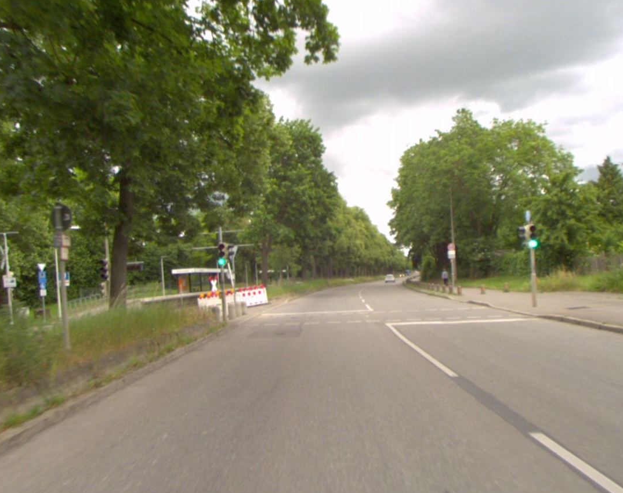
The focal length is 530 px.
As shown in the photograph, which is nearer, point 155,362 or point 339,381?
point 339,381

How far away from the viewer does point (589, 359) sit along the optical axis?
32.2 feet

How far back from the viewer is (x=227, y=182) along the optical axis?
58.7 ft

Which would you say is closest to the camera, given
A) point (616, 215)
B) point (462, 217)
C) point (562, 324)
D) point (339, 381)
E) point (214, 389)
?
point (214, 389)

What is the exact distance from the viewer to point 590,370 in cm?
893

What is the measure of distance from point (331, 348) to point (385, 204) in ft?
192

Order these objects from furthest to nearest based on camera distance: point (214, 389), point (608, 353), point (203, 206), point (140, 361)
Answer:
1. point (203, 206)
2. point (608, 353)
3. point (140, 361)
4. point (214, 389)

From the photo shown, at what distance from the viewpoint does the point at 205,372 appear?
9.64 metres

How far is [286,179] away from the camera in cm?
4326

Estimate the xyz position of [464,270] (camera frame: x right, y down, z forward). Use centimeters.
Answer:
(1778, 290, 6095)

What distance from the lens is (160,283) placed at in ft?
210

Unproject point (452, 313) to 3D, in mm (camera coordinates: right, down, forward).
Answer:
(5947, 2850, 22058)

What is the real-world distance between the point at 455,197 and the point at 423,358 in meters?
40.2

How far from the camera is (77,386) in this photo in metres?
7.45

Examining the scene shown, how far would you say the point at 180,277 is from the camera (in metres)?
59.6

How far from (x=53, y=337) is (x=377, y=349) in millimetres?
7152

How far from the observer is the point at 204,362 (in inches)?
426

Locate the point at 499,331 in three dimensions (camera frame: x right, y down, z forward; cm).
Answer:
(550, 248, 1522)

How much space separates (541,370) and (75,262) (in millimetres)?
43365

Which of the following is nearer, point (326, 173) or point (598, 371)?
point (598, 371)

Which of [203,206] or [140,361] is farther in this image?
[203,206]

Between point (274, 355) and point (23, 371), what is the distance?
241 inches

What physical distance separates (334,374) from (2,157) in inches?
381
